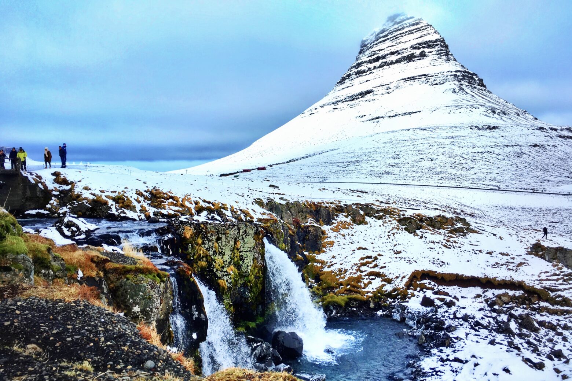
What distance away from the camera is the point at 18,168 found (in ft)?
64.3

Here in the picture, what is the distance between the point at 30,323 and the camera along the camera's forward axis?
672 centimetres

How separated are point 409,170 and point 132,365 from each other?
225ft

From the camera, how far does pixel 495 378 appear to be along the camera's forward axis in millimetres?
14688

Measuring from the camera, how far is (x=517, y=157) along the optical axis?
76.2 meters

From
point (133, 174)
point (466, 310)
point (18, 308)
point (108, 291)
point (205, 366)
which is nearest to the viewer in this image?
point (18, 308)

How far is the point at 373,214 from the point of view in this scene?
33375 millimetres

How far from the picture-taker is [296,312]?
65.5ft

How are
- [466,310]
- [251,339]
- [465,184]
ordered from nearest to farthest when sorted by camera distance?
[251,339] < [466,310] < [465,184]

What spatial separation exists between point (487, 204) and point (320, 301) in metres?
36.3

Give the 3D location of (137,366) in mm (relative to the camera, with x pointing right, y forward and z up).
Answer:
(-2785, 6367, -3301)

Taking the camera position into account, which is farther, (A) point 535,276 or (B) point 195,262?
(A) point 535,276

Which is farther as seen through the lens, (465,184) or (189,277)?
(465,184)

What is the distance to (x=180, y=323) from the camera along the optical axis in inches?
460

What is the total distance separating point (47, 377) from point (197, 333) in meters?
7.68

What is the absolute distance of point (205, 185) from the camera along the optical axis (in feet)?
98.8

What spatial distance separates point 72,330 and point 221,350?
8074 mm

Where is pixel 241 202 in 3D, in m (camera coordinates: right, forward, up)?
(-3.52, 26.98, -0.95)

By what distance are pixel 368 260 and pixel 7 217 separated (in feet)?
75.4

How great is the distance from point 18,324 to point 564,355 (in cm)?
2120

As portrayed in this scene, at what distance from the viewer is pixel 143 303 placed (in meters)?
9.75

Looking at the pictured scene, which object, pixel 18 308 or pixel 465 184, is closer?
pixel 18 308

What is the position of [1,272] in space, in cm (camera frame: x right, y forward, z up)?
(-677, 808, -195)
